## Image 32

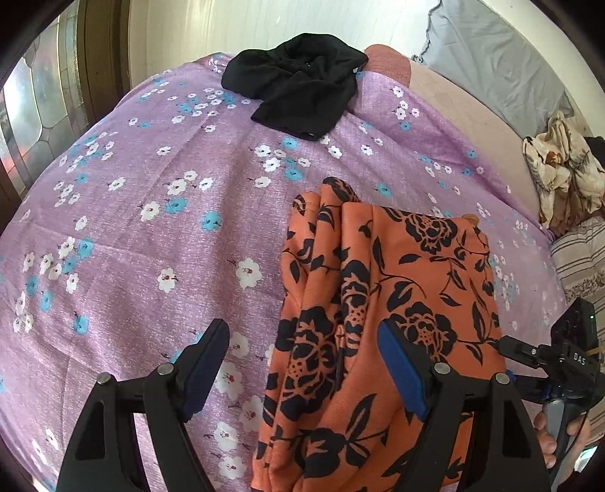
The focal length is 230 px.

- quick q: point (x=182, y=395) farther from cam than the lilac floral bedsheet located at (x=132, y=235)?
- no
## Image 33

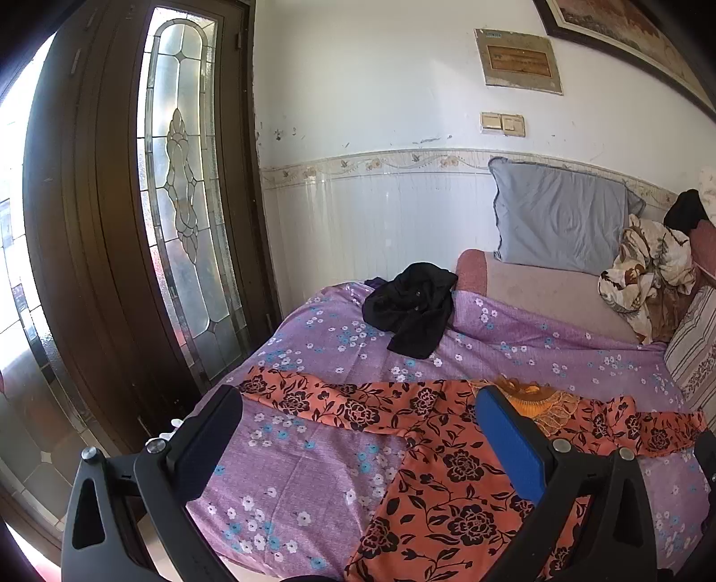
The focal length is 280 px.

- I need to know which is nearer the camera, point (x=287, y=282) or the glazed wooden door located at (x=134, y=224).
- the glazed wooden door located at (x=134, y=224)
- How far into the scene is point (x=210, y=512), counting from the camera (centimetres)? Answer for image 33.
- 31.7 cm
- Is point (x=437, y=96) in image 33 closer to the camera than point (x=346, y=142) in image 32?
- no
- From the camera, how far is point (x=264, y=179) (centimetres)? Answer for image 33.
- 117.1 cm
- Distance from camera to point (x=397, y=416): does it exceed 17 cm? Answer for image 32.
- no
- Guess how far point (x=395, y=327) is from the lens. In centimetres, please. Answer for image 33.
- 76.9 cm
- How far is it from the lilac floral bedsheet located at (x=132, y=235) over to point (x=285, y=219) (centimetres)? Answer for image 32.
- 15.6 cm
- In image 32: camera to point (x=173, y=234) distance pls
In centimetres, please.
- 19.3 cm
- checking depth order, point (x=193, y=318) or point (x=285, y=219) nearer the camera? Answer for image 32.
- point (x=193, y=318)
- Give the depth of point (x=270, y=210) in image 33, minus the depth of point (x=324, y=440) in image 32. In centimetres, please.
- 109.8 cm
